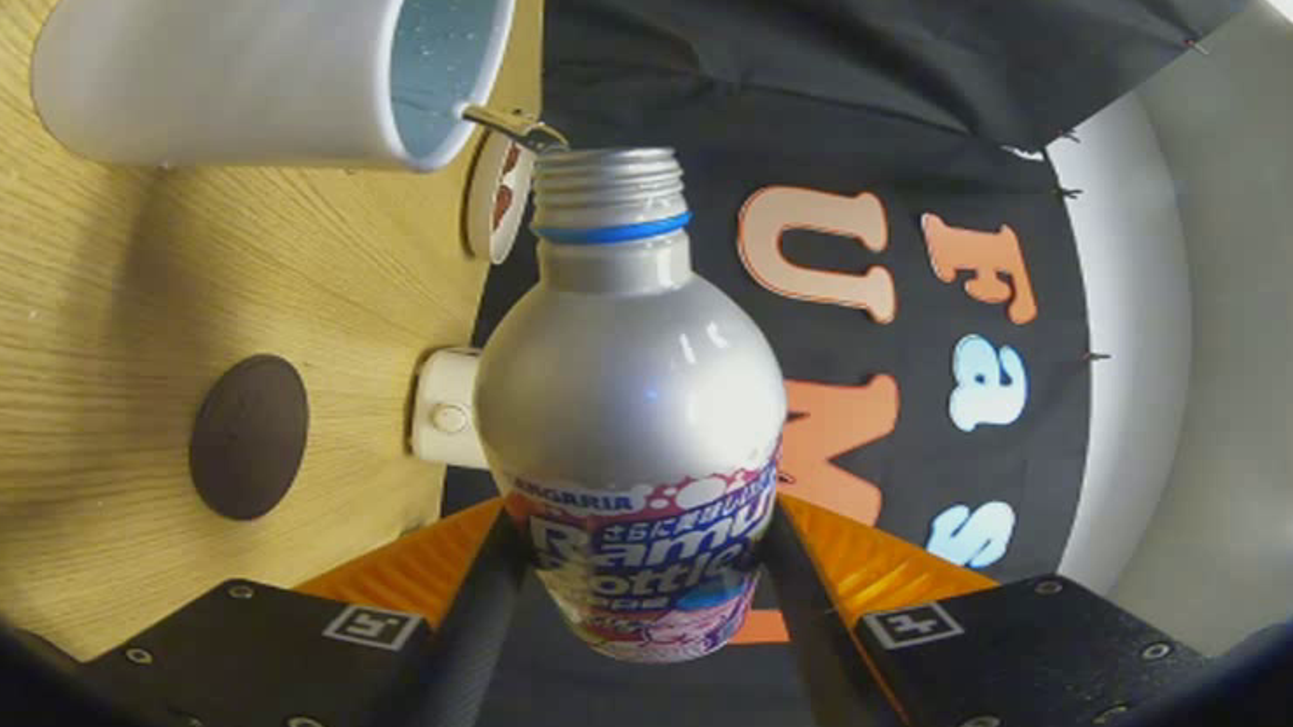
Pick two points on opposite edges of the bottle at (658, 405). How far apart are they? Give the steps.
Real size ≈ 6.0 cm
Endpoints: (476, 405), (785, 405)
Size in the image = 785 - 476 = 309 px
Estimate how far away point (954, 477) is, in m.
0.936
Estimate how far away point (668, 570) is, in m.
0.107
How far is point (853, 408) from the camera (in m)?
0.985
